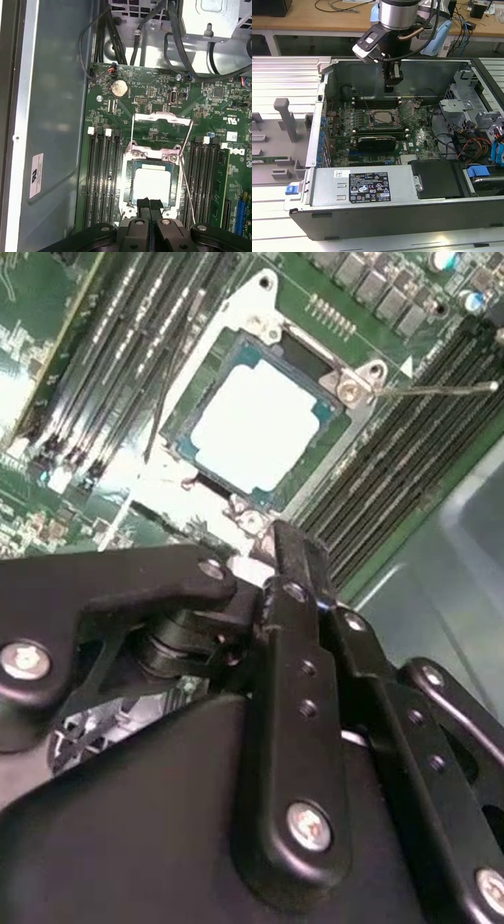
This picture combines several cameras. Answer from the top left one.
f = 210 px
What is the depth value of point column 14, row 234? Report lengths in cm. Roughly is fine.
approx. 12 centimeters
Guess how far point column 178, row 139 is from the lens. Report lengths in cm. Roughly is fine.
approx. 26 centimeters
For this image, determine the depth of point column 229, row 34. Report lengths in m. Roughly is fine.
approx. 0.17 meters
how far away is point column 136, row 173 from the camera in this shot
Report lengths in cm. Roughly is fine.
approx. 25 centimeters
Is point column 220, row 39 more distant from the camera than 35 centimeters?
no
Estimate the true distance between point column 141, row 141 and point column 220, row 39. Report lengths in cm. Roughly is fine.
approx. 14 centimeters
